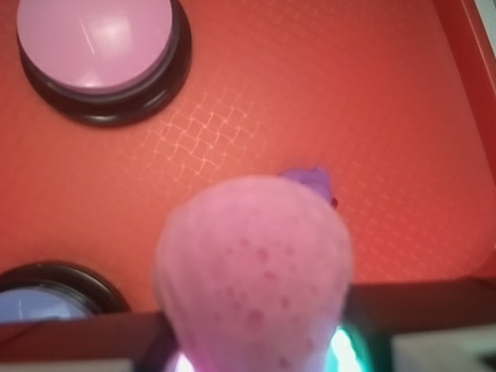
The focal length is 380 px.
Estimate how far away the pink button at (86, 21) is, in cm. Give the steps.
Physical size ≈ 6.8 cm
Opposite edges: (17, 21), (171, 21)
Size in pixels = 171 − 17 = 154 px
Distance from the camera = focal length × physical size / size in pixels = 380 × 6.8 / 154 = 16.8 cm
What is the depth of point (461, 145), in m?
0.23
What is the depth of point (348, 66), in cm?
22.0
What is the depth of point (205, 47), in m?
0.20
